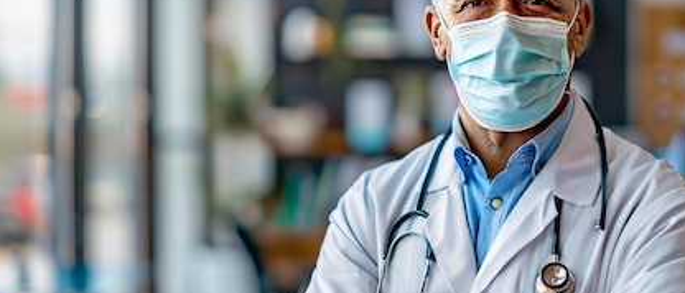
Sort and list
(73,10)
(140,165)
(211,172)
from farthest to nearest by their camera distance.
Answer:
(211,172)
(140,165)
(73,10)

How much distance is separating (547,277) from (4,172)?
2.66 meters

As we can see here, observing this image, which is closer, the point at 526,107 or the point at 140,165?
the point at 526,107

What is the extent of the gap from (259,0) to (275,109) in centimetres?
118

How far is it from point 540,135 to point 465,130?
0.14 metres

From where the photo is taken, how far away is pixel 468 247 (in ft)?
5.63

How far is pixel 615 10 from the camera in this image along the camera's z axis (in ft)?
24.4

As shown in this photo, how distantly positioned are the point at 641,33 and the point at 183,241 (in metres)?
4.34

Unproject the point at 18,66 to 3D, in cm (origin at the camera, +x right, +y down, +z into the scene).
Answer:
(-121, -30, 401)

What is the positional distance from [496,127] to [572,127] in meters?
0.14

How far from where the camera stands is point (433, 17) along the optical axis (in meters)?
1.81

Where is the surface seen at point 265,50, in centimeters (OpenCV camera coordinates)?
(-52, -66, 729)

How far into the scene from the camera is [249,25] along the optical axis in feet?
24.3

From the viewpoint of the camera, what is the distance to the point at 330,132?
6.29 m

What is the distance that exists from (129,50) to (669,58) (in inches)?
199

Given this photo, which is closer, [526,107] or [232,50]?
[526,107]

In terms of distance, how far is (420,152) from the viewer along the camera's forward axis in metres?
1.89

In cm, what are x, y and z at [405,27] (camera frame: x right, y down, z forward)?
(43, -82, 730)

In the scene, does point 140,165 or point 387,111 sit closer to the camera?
point 140,165

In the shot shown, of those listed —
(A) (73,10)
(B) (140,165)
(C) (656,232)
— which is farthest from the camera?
(B) (140,165)

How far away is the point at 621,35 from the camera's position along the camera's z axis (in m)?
7.29

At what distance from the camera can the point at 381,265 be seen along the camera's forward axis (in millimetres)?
1749

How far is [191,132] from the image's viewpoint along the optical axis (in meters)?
6.57
